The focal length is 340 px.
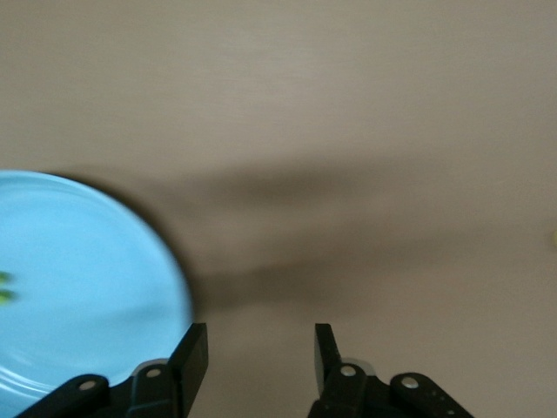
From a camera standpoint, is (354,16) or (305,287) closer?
(354,16)

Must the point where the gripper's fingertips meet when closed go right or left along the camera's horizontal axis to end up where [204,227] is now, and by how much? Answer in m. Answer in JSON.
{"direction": "left", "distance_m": 0.045}

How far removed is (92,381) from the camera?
4.19 inches

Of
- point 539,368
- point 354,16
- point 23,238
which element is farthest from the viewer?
point 539,368

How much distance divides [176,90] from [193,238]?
10.1cm

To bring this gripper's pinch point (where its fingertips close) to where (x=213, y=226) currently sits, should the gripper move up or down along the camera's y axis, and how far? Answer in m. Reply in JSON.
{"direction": "up", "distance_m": 0.052}

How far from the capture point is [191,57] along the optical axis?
21.5 centimetres

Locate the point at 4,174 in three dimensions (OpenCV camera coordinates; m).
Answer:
(-0.172, -0.024, 0.208)

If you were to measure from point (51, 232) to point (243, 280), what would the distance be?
13.9 cm

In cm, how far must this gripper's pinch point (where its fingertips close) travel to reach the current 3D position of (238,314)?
9.9

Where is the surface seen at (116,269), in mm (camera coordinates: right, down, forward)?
(-118, 41, 241)

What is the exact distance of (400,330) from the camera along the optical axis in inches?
10.47

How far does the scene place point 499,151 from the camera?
0.234 metres

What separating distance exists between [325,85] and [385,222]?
0.104 m

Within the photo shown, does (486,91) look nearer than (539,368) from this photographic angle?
Yes

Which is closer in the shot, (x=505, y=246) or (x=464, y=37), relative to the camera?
(x=464, y=37)

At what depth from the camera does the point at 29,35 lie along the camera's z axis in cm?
20.9

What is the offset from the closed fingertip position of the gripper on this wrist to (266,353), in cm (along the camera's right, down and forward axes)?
(-0.1, 5.0, 10.4)

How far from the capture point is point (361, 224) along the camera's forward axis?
24.4 centimetres

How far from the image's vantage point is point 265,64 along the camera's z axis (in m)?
0.217

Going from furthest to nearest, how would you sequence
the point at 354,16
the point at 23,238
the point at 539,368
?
the point at 539,368
the point at 23,238
the point at 354,16

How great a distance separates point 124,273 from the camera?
241 mm

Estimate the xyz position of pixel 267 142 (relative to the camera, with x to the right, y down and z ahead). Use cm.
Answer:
(-0.9, -4.8, 22.9)

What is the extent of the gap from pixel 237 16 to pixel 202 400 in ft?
0.946

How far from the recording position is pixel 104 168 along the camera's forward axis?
23.0cm

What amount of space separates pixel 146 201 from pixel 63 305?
102 mm

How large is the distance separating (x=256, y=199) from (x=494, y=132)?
172 millimetres
